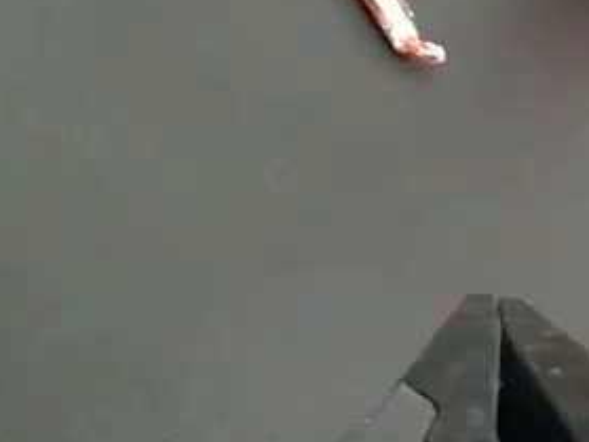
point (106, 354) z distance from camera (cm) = 21.9
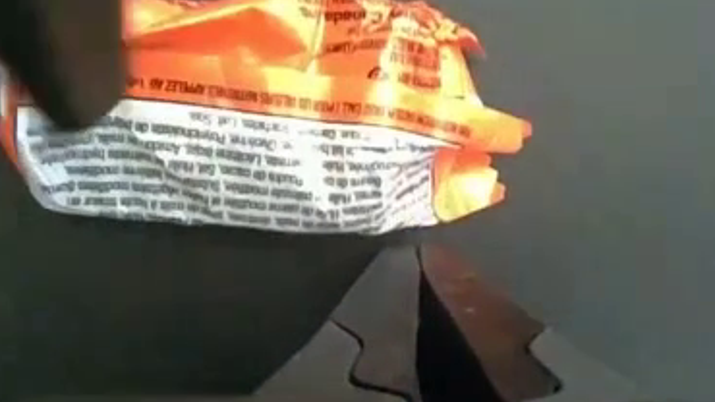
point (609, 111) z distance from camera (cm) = 11.7
